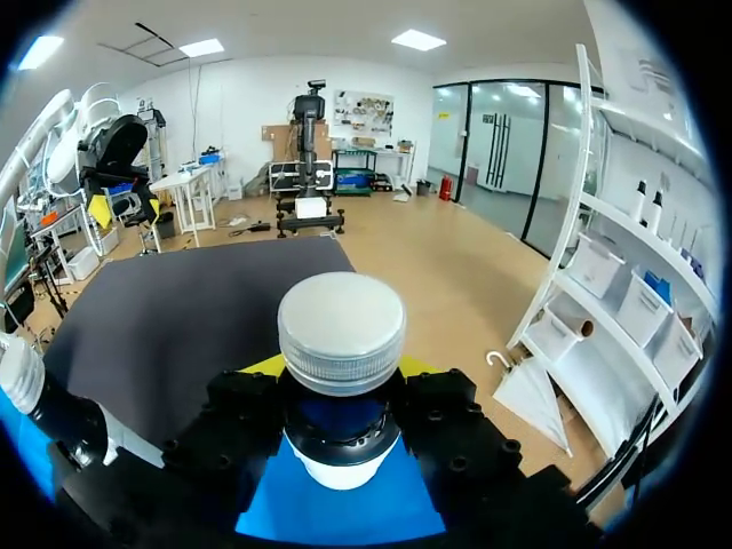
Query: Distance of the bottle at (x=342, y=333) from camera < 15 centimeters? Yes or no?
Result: yes
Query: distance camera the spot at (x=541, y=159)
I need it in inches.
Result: 84.2 inches
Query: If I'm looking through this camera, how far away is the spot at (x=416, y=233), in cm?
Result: 259.1 centimeters
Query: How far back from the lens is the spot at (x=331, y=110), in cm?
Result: 348.3 centimeters
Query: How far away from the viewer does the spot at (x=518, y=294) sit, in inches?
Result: 66.9 inches
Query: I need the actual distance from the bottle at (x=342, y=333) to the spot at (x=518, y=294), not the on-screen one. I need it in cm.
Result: 217.2 centimeters
